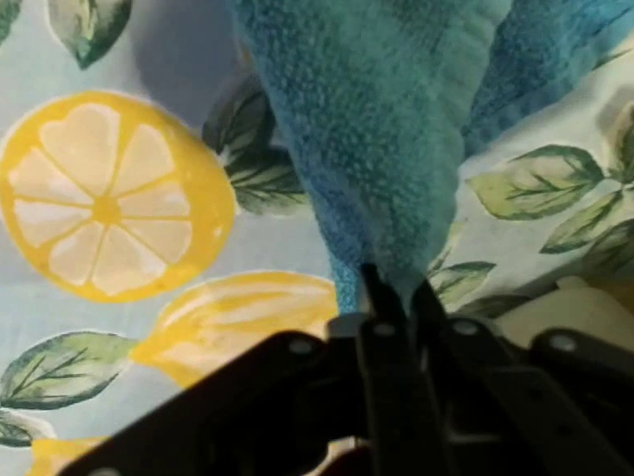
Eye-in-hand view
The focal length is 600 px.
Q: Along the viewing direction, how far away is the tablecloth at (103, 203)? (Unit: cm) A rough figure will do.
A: Its depth is about 19 cm.
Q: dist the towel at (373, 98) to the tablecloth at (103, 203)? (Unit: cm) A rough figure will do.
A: Close to 10 cm.
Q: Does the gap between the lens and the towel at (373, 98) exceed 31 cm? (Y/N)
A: N
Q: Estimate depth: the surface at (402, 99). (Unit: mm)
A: Estimated at 152 mm.
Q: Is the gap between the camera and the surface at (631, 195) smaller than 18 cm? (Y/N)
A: N
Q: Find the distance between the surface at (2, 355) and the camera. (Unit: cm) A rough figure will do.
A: Its depth is about 22 cm.
